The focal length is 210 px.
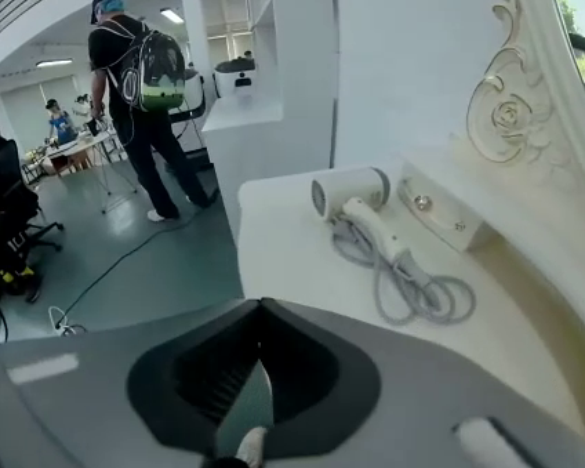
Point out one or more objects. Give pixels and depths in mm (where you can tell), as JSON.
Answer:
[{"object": "backpack", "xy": [135, 76]}, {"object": "hair dryer", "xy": [352, 195], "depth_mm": 315}]

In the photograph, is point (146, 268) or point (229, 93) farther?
point (229, 93)

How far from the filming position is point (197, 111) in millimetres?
1764

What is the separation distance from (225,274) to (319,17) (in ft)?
4.464

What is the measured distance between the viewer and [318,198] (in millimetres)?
344

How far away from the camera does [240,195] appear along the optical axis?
1.384ft

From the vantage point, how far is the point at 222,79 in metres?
1.662

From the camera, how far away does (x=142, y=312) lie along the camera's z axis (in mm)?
980

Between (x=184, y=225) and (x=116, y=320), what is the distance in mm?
823

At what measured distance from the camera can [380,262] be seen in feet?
0.855

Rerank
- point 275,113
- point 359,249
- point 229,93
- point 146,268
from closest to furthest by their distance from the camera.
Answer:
point 359,249 < point 275,113 < point 146,268 < point 229,93

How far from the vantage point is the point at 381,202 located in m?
0.342

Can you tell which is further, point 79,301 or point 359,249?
point 79,301

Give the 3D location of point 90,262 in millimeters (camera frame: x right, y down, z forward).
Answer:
(-1510, 284, 1163)

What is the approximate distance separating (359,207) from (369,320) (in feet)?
0.497

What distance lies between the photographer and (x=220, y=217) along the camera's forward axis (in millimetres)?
1543

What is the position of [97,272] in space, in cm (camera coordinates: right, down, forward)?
(-136.4, 33.2, 111.4)

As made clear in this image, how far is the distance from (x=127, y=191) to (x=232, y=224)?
1.666 m
